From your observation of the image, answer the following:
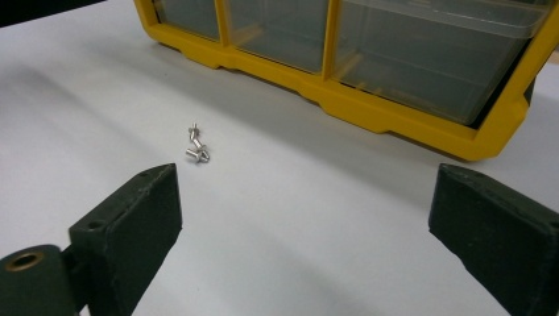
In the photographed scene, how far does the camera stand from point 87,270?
61 millimetres

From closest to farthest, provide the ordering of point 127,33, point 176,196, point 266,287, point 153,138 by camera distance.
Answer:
point 176,196 < point 266,287 < point 153,138 < point 127,33

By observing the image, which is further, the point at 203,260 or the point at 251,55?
the point at 251,55

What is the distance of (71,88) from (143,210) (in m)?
0.295

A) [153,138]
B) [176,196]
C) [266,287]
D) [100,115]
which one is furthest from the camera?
[100,115]

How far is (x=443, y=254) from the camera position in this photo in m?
0.157

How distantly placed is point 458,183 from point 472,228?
0.043 feet

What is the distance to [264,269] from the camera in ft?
0.507

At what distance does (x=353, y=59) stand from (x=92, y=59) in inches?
12.01

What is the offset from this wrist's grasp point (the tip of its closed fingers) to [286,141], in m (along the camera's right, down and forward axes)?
(-0.003, -0.019, 0.115)

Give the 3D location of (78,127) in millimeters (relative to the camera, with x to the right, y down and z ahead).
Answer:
(-174, -27, 246)

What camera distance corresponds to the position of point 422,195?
0.186 m

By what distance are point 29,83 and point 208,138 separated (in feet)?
0.745

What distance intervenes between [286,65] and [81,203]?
0.197 meters

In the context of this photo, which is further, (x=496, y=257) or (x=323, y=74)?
(x=323, y=74)

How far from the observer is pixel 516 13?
5.55 inches

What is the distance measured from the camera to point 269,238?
0.167 m

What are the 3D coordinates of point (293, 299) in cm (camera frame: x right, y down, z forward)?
(0.7, 7.1, 14.3)

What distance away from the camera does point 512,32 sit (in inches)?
5.70

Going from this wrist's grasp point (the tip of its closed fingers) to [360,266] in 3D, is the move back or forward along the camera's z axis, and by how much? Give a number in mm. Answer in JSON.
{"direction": "forward", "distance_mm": 41}

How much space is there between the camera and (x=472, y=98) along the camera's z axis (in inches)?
7.29

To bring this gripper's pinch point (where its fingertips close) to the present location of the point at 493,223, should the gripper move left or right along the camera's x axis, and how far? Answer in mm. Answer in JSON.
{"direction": "right", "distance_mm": 46}

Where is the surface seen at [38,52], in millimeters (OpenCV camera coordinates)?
(-301, -133, 357)

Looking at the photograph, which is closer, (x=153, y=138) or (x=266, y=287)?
(x=266, y=287)

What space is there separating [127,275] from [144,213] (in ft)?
0.049

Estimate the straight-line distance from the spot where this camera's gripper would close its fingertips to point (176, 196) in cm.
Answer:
4.7

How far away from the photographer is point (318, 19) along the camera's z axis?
0.220 m
